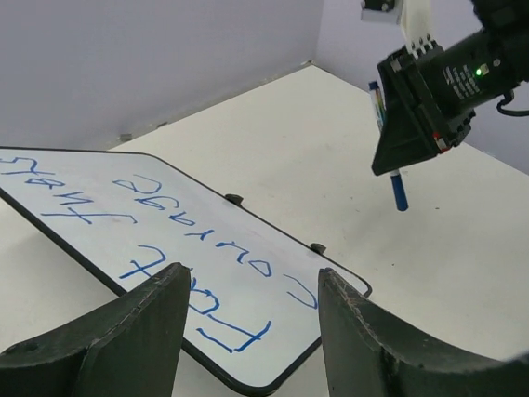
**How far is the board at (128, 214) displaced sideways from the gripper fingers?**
14.2 cm left

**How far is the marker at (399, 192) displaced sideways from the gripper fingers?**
15.8 cm right

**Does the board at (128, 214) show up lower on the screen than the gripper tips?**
no

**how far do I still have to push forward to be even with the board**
around 19.9 cm

